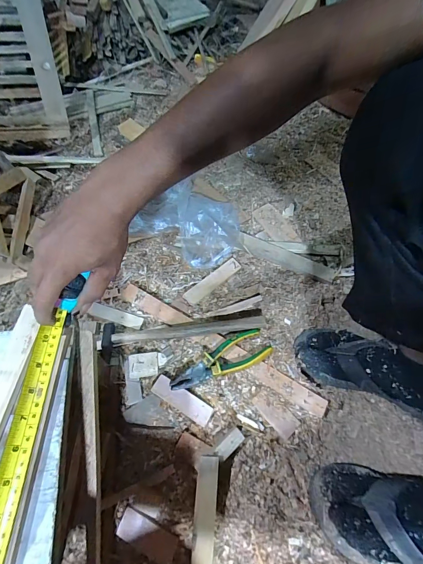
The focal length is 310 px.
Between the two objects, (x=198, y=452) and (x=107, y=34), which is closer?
(x=198, y=452)

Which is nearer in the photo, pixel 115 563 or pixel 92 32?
pixel 115 563

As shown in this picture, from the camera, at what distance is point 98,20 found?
1.080 m

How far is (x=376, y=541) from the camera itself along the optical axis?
1.279ft

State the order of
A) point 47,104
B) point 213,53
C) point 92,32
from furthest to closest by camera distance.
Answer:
point 213,53 → point 92,32 → point 47,104

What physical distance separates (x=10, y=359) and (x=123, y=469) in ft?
0.785

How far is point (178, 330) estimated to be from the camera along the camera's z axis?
52.7 centimetres

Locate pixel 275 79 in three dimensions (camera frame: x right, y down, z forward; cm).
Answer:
(5.6, -17.8, 26.9)

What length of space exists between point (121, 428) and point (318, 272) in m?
0.455

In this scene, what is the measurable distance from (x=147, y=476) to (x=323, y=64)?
0.520 meters

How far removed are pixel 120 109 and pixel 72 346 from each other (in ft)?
3.074

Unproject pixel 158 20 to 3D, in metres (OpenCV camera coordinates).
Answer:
(-0.193, -0.944, 1.104)

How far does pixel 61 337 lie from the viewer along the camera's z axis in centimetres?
33.8

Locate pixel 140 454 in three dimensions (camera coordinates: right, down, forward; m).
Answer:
(-0.105, 0.253, 0.449)

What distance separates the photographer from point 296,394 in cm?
49.4

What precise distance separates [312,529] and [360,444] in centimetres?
14.1

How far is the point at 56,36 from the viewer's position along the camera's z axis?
1073 millimetres

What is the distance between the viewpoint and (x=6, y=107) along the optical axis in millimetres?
1013

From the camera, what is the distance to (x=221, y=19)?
1.431 metres

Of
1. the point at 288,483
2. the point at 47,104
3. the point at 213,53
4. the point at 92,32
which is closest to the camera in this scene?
the point at 288,483

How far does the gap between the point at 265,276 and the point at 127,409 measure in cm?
35.0

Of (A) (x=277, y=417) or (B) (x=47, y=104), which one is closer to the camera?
(A) (x=277, y=417)

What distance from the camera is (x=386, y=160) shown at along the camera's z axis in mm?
238
